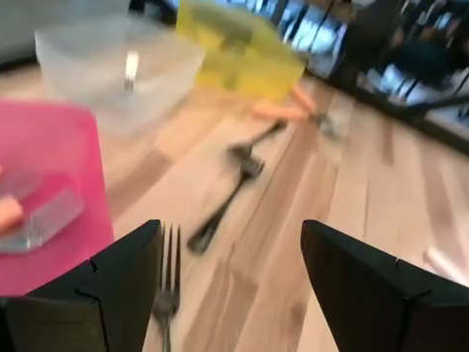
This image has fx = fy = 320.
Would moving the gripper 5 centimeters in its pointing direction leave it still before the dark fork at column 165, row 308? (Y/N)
Y
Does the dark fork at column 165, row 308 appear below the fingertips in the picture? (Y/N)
Y
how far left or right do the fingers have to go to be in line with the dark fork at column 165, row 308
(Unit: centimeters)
left: 3.7 centimeters
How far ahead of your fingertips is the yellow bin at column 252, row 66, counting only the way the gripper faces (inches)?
about 16.9 inches
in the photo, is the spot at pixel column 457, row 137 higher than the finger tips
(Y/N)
Y
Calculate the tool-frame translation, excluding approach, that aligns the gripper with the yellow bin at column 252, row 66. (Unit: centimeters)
right: 6.7 centimeters, up: 5.1 centimeters
